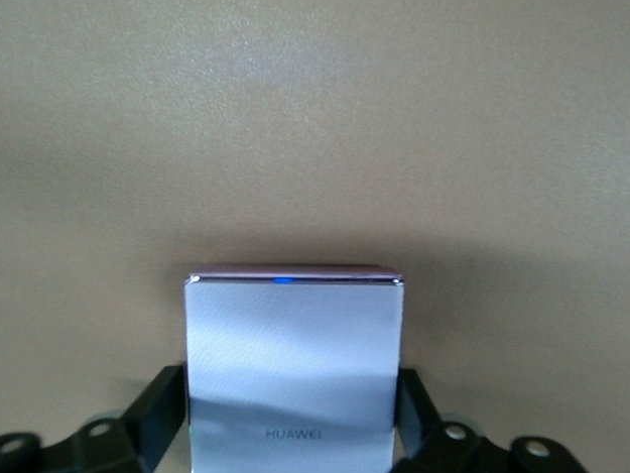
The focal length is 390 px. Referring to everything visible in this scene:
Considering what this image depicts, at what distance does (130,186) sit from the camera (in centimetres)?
14.0

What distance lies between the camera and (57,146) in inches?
5.43

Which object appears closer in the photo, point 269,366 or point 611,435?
point 269,366

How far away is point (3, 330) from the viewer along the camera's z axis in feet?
0.488

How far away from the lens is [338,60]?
0.133 m

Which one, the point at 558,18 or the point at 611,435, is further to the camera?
the point at 611,435

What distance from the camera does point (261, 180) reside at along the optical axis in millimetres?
139

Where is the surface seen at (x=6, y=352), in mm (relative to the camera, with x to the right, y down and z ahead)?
(-119, 45, 150)

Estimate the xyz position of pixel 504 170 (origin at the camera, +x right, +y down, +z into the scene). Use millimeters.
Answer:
(67, -23, 138)

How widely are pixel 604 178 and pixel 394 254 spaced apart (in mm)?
80

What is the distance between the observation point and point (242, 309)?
5.01 inches

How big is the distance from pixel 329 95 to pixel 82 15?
0.286 ft

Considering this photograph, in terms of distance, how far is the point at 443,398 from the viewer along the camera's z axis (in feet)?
0.494

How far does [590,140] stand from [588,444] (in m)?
0.119

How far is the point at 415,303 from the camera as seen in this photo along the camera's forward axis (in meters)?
0.145

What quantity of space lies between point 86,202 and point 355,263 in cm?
10.0
